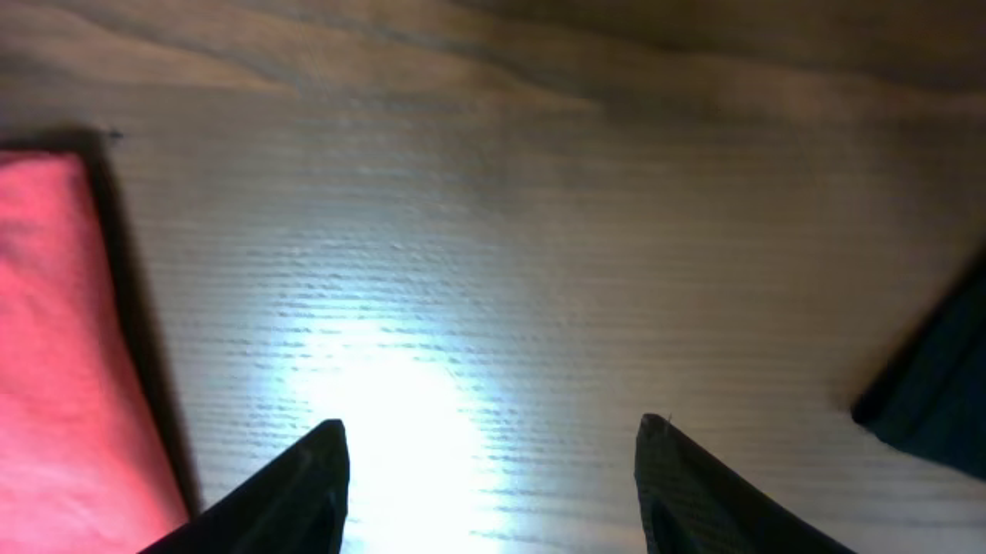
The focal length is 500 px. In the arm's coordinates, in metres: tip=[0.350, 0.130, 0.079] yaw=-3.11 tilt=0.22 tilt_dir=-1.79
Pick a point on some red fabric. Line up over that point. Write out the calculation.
Red fabric: at (90, 500)
Where the gripper would land: (476, 316)
Error right in the image ~ -0.150 m
Error up in the image ~ -0.073 m
Image right, in the arm's axes = (cos(yaw), sin(yaw)) = (cos(-3.11), sin(-3.11)) = (-1.000, -0.032)
Image up, in the arm's axes = (-sin(yaw), cos(yaw)) = (0.032, -1.000)
Move = error right * image right + error up * image up = -0.150 * (-1.000, -0.032) + (-0.073) * (0.032, -1.000) = (0.148, 0.078) m
New position = tip + move = (0.350, 0.130) + (0.148, 0.078) = (0.498, 0.208) m
Distance to move = sqrt(0.148**2 + 0.078**2) = 0.167 m
Already lined up (within 0.02 m)? 0.167 >= 0.02, so no
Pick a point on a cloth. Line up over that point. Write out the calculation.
Cloth: at (918, 408)
Where the gripper would land: (476, 316)
Error right in the image ~ 0.170 m
Error up in the image ~ -0.036 m
Image right, in the arm's axes = (cos(yaw), sin(yaw)) = (cos(-3.11), sin(-3.11)) = (-1.000, -0.032)
Image up, in the arm's axes = (-sin(yaw), cos(yaw)) = (0.032, -1.000)
Move = error right * image right + error up * image up = 0.170 * (-1.000, -0.032) + (-0.036) * (0.032, -1.000) = (-0.171, 0.031) m
New position = tip + move = (0.350, 0.130) + (-0.171, 0.031) = (0.179, 0.161) m
Distance to move = sqrt((-0.171)**2 + 0.031**2) = 0.174 m
Already lined up (within 0.02 m)? 0.174 >= 0.02, so no
